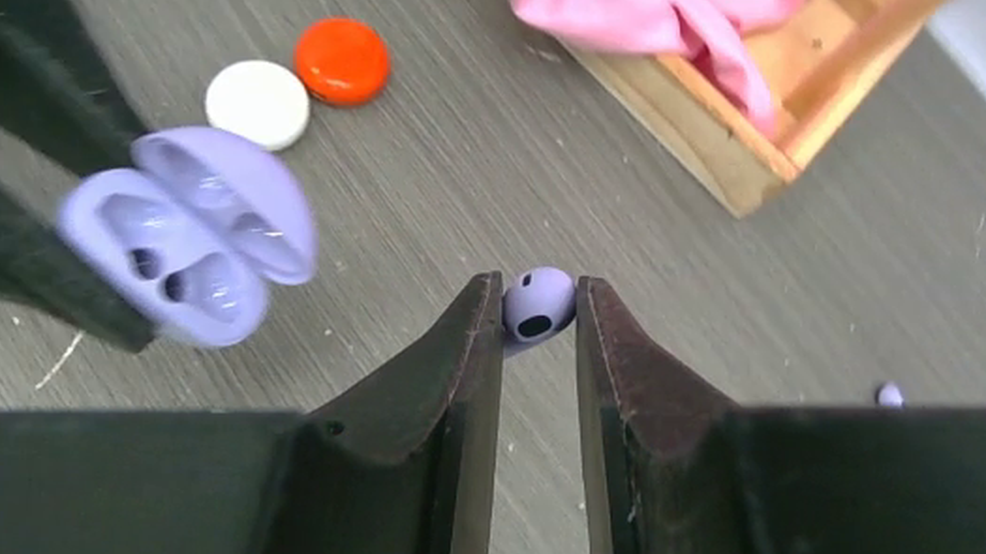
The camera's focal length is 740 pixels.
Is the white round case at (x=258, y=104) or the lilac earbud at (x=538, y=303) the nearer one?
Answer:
The lilac earbud is closer to the camera.
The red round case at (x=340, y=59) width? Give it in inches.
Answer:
The red round case at (x=340, y=59): about 1.9 inches.
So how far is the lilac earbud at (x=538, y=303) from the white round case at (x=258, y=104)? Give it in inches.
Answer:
Close to 10.9 inches.
